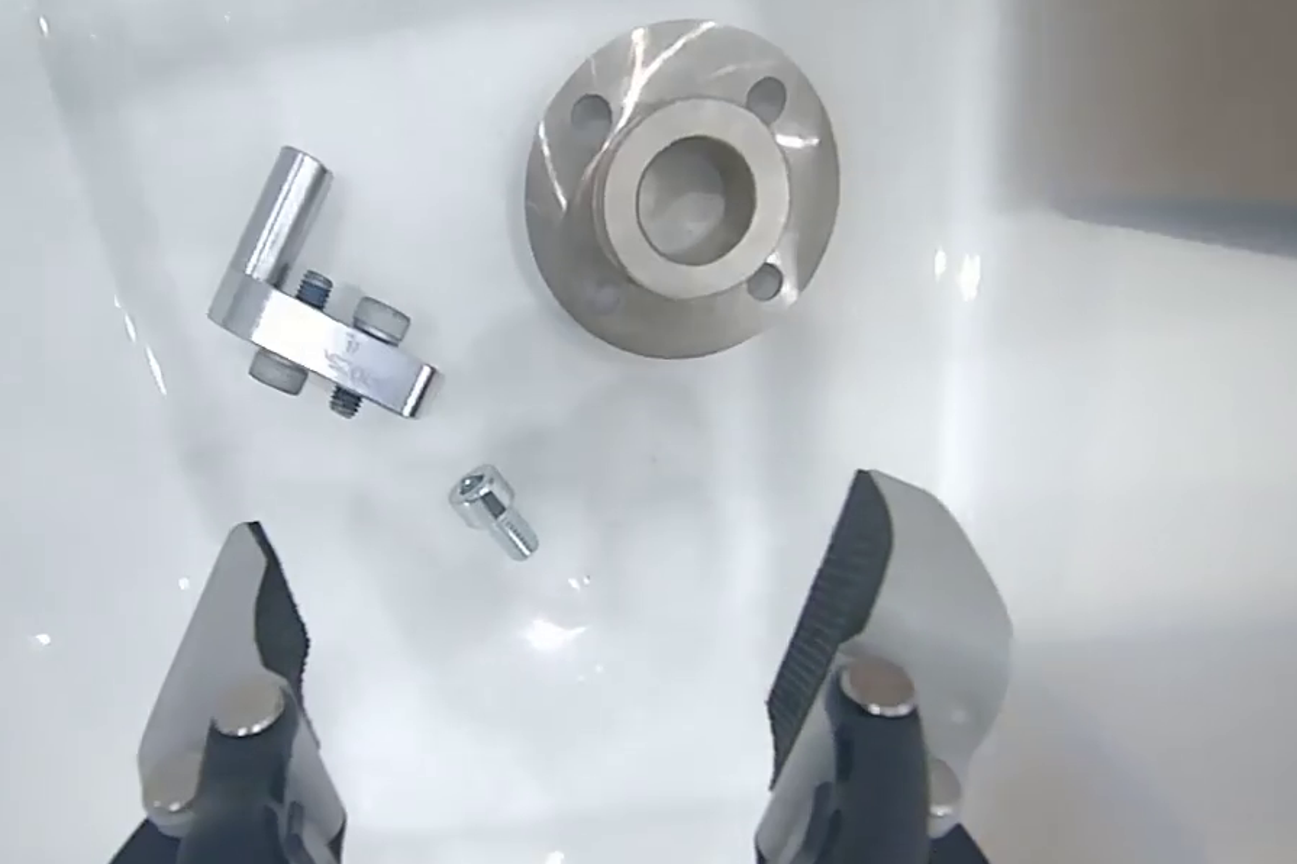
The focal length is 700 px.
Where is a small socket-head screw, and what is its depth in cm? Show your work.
Position in the image: (496, 513)
Opposite edges: (464, 477), (533, 553)
Size in the image = √((533 - 464)² + (553 - 477)²) = 103 px
Physical size ≈ 2.5 cm
Distance = focal length · physical size / size in the image = 700 · 2.5 / 103 = 17.0 cm
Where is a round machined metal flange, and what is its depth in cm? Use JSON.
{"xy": [680, 196], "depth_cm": 13.4}
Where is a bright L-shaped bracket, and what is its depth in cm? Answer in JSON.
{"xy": [318, 316], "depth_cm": 13.8}
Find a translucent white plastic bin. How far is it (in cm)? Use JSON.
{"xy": [1125, 437], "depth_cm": 15.7}
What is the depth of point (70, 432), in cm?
15.3
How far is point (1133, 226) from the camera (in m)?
0.139
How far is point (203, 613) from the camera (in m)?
0.098
